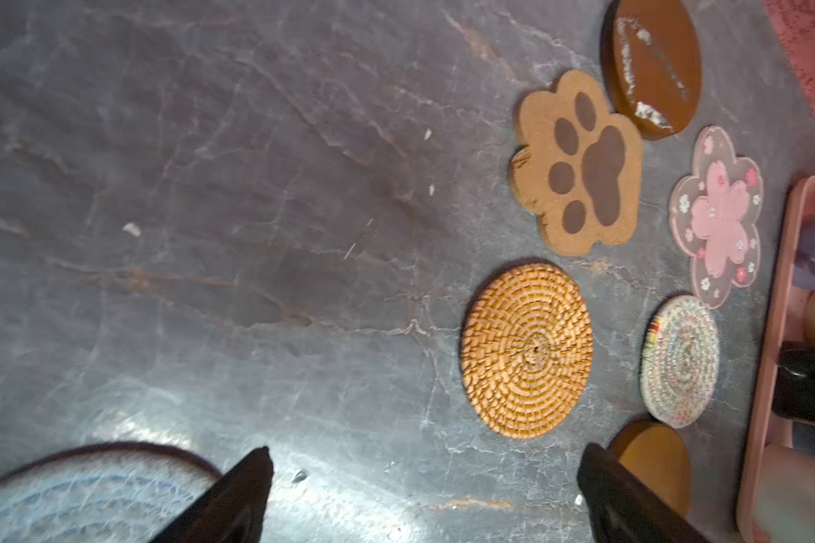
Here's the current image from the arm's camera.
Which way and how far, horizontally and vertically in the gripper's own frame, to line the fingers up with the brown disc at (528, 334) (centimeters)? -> right: 6.9; down: 3.4
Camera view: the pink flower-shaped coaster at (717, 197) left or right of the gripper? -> right
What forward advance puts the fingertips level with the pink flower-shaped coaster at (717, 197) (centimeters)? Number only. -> 23.4
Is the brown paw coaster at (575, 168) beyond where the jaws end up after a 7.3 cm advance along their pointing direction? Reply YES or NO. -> YES
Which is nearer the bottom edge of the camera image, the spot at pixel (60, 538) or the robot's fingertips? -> the spot at pixel (60, 538)
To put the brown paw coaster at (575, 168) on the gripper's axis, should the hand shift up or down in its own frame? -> up
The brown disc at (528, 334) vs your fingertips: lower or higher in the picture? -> higher
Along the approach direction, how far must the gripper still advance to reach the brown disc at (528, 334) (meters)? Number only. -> 0.109
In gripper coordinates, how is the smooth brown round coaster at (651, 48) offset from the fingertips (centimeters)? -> right: 17.4; up: 12.6; forward: 22.6
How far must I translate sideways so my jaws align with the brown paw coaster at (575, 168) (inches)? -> right: 4.2
